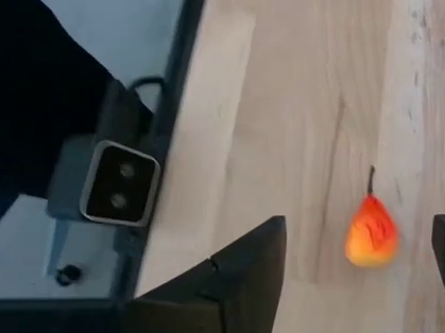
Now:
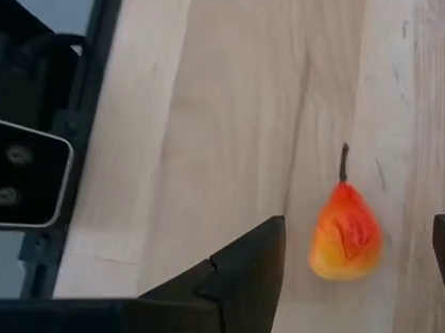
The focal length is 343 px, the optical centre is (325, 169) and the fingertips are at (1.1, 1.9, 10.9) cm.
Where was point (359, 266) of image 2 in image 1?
[382, 256]
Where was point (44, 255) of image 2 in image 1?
[131, 248]
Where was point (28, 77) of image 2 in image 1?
[129, 111]
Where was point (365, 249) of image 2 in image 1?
[387, 244]
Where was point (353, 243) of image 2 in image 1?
[378, 239]
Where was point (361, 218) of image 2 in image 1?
[384, 221]
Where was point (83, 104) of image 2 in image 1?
[162, 131]
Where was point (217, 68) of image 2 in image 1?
[270, 106]
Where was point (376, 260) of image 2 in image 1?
[394, 252]
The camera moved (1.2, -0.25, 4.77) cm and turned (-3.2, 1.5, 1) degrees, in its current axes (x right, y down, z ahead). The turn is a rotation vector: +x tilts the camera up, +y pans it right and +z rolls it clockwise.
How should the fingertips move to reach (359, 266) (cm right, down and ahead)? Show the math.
In image 1: (382, 256)
Lens distortion: small
With the camera's turn undone = (382, 256) rotated by (3.2, -1.5, -1) degrees = (373, 235)
Shift in y = 235 - 266 = -31 px
Pixels from centre = 235 - 169 = 66 px
Depth = (focal length * move down - pixels from centre * move ahead) / shift = (343 * (-0.25) - 66 * 4.77) / (-31) = (-85.75 - 314.82) / (-31) = -400.57 / (-31) = 12.9 cm
Right of the camera = (x - centre x) * depth / focal length = (359 - 325) * 12.9 / 343 = 1.3 cm
Down from the camera = (y - centre y) * depth / focal length = (266 - 169) * 12.9 / 343 = 3.6 cm
From the fingertips = (right, down, depth) - fingertips = (1.3, 3.6, 12.9) - (1.1, 1.9, 10.9) = (0.2, 1.7, 2.0) cm
Would the fingertips close on that exact spot? no
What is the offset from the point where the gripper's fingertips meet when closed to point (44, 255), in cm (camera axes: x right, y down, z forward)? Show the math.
In image 1: (131, 248)
Lens distortion: small
With the camera's turn undone = (131, 248) rotated by (3.2, -1.5, -1) degrees = (123, 233)
Shift in x = 123 - 44 = 79 px
Pixels from centre = 123 - 325 = -202 px
Depth = (focal length * move right - pixels from centre * move ahead) / shift = (343 * 1.2 - (-202) * 4.77) / 79 = (411.6 - (-963.54)) / 79 = 1375.14 / 79 = 17.4 cm
Right of the camera ≈ -14.5 cm
Down from the camera ≈ 4.4 cm
From the fingertips = (right, down, depth) - fingertips = (-14.5, 4.4, 17.4) - (1.1, 1.9, 10.9) = (-15.6, 2.5, 6.5) cm
Would the fingertips close on that exact spot? no
